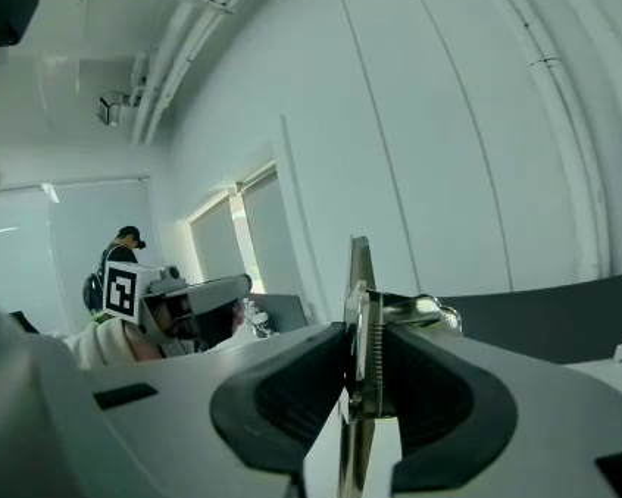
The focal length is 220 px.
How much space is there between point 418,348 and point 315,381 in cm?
4.3

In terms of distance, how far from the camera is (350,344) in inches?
4.12

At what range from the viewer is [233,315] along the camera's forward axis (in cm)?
30.5

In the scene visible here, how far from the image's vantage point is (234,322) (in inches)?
12.15

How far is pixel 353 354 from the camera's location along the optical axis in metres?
0.102

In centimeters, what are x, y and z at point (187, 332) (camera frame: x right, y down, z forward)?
(-16.1, 10.9, 28.0)

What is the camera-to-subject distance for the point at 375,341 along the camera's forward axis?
9.9 cm

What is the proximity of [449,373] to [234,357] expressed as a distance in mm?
73

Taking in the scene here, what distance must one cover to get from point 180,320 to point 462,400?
0.982ft

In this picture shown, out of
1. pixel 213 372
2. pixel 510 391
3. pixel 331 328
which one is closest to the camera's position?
pixel 510 391

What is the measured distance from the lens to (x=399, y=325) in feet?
0.320

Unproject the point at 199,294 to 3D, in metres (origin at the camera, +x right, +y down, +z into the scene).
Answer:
(-0.134, 0.056, 0.266)

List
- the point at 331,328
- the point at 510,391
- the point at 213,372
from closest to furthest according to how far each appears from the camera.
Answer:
the point at 510,391, the point at 213,372, the point at 331,328

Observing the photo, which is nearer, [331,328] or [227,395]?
[227,395]

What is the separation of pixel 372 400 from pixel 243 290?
22.5cm

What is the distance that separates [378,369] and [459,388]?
4.7 cm

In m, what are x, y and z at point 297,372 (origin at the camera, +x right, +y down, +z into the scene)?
(-0.006, 0.045, 0.079)

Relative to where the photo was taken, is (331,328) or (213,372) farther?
(331,328)

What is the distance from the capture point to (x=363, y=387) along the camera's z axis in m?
0.096

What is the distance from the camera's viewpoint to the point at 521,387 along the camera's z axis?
0.138 feet

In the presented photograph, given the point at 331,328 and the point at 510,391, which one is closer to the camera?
the point at 510,391

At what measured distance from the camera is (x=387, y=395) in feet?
0.314

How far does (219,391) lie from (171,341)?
0.873ft
